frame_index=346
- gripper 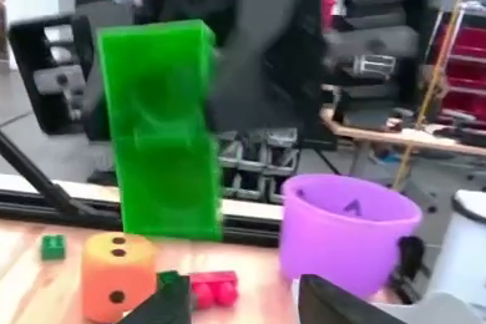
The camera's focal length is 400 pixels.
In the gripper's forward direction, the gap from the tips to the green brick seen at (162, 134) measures 4 cm.
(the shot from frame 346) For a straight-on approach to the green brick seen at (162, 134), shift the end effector 2 cm to the left and 4 cm up.
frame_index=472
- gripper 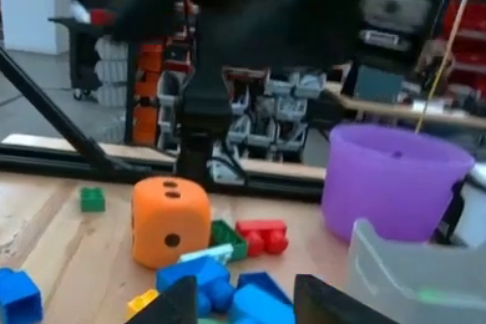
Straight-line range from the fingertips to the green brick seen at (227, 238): 37 cm.
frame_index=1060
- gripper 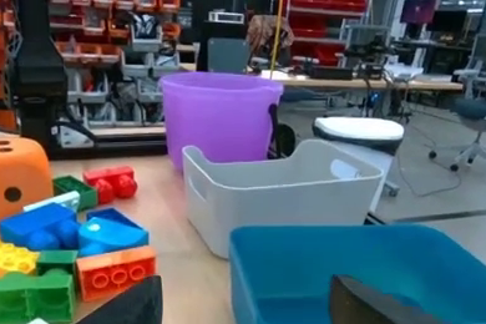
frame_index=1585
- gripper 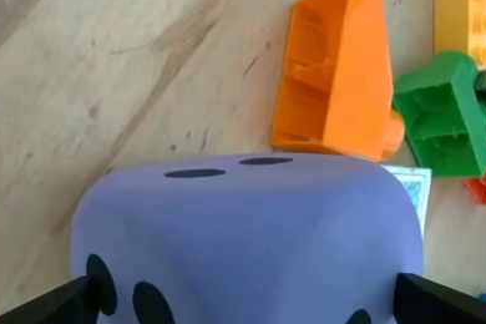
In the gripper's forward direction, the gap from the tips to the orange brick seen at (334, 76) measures 7 cm.
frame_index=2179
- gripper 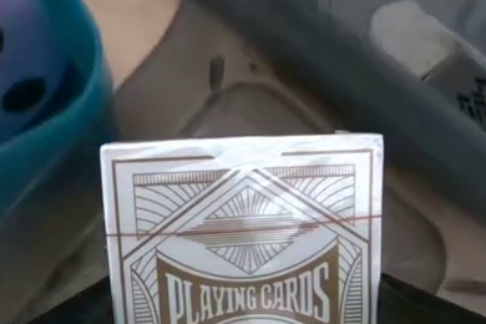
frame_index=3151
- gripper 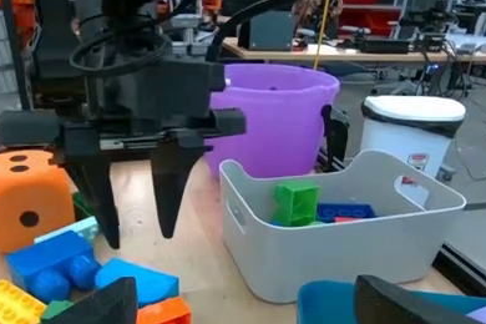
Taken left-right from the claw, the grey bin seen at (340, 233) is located 9 cm to the right.
